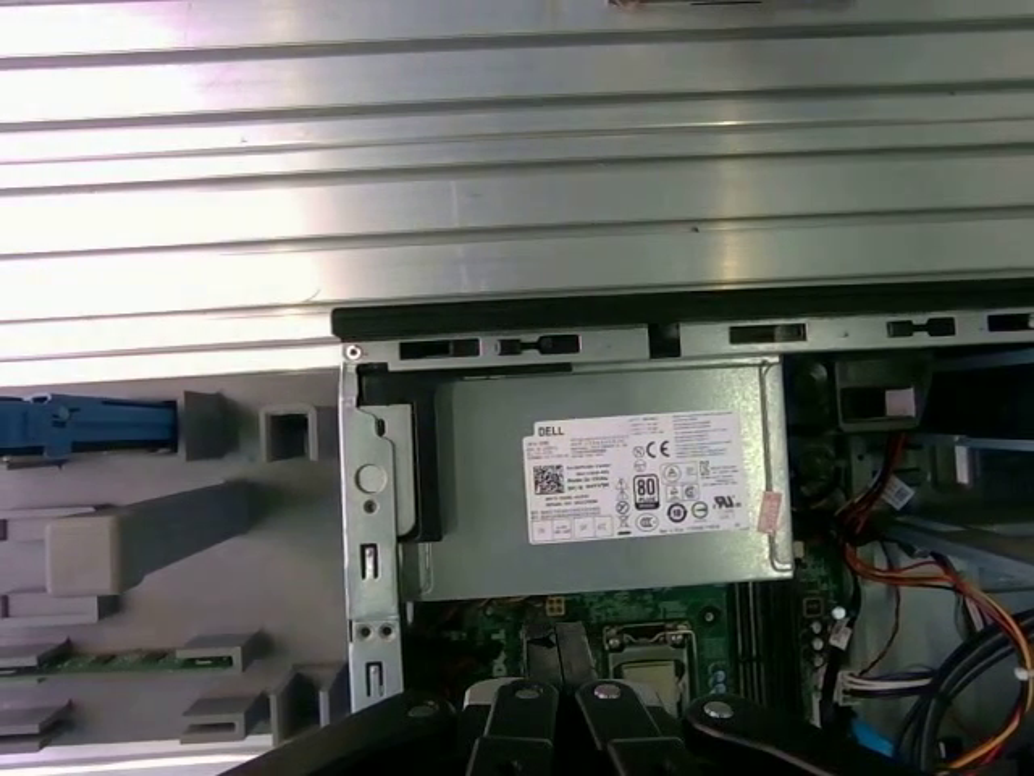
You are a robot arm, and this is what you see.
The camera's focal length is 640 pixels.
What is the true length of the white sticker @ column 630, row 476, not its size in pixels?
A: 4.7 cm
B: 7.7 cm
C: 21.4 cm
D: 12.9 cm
B
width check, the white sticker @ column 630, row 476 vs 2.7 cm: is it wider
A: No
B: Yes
B
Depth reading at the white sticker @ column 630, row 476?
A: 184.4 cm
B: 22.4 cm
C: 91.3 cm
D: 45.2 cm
B
